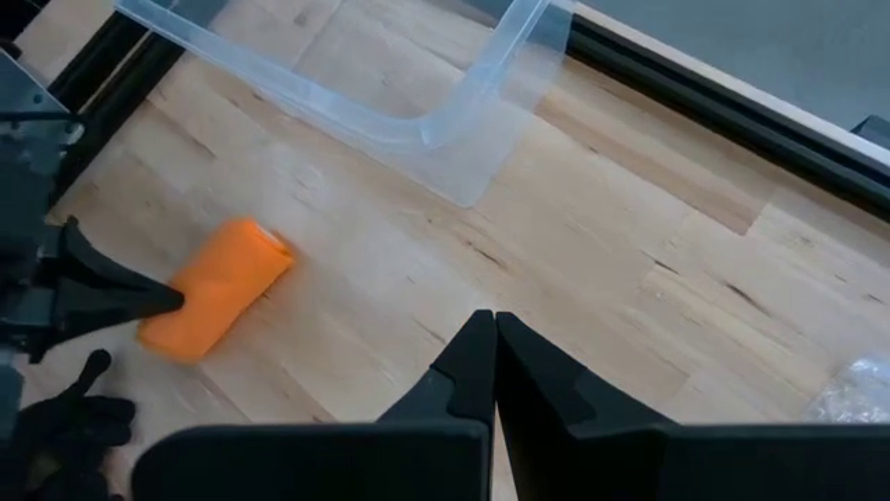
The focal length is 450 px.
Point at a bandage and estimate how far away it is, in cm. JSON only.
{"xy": [216, 302], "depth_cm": 31.8}
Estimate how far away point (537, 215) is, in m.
0.32
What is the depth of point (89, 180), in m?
0.41
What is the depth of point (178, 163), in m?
0.39
